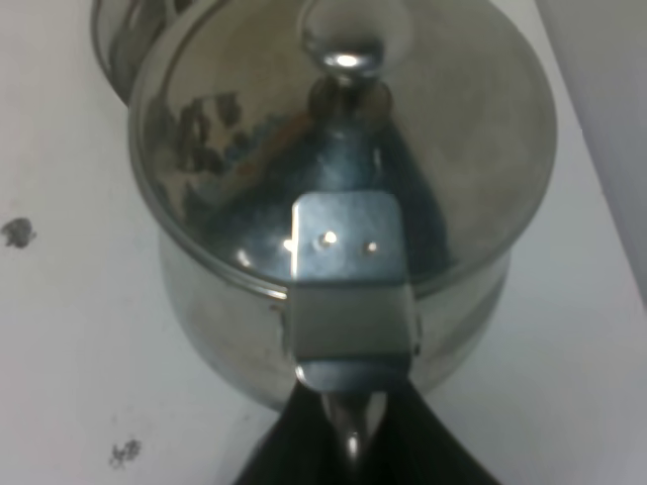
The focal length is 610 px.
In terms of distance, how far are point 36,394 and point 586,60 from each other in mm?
340

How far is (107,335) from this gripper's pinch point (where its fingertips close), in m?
0.123

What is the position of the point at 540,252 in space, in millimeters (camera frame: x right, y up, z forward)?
(107, -4, 310)

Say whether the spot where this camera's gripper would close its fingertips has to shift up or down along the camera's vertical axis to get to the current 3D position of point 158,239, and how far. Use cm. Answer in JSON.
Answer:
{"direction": "up", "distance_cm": 3.1}

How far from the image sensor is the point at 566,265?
12.40 inches

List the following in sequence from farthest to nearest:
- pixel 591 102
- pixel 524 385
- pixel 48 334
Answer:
pixel 591 102
pixel 524 385
pixel 48 334

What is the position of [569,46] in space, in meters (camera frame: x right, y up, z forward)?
(0.148, 0.120, 0.379)

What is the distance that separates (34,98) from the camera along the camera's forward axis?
224 millimetres

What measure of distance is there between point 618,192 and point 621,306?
0.267 feet

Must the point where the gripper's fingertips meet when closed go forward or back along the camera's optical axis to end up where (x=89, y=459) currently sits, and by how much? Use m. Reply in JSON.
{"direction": "back", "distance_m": 0.033}

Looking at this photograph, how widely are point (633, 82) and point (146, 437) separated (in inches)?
13.36

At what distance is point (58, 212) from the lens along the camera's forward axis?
0.218 m

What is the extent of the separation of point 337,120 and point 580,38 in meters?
0.304

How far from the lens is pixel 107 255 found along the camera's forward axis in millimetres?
222

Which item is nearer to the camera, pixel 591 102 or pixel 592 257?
pixel 592 257

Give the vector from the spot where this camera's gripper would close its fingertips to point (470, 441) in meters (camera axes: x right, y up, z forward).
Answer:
(0.060, -0.055, 0.148)

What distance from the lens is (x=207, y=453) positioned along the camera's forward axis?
22.0cm

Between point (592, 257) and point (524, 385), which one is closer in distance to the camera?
point (524, 385)

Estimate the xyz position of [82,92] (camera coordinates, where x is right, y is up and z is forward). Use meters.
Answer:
(-0.090, 0.056, 0.231)

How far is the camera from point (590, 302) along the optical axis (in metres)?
0.317

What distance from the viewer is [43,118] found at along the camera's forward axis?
0.223 meters

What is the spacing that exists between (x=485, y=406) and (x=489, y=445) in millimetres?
16

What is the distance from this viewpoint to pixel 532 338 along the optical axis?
0.295 m

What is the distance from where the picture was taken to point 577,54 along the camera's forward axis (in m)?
0.375

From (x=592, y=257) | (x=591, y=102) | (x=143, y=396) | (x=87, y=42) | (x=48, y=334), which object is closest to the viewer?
(x=143, y=396)

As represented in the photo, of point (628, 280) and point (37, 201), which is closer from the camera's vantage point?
point (37, 201)

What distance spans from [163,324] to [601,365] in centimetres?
21.6
